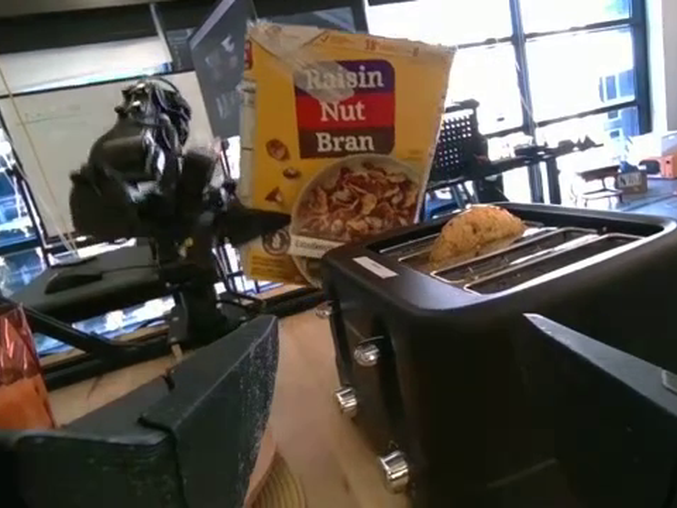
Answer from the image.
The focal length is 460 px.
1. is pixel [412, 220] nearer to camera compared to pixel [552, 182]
Yes
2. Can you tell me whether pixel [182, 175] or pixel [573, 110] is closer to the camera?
Pixel [182, 175]
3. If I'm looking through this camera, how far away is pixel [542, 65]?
4.0 meters
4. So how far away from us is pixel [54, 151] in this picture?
2.6 meters
